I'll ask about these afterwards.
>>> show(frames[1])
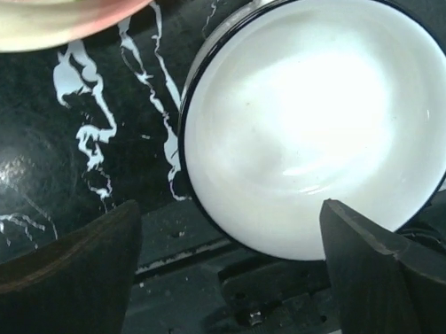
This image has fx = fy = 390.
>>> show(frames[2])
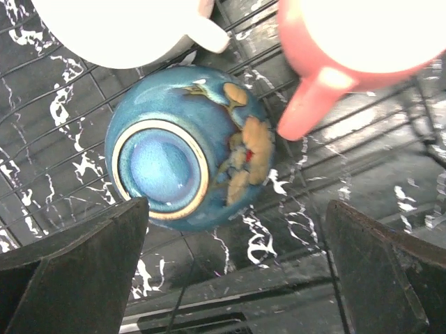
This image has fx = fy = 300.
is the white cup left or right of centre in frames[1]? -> Right
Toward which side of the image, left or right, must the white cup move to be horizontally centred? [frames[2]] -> Right
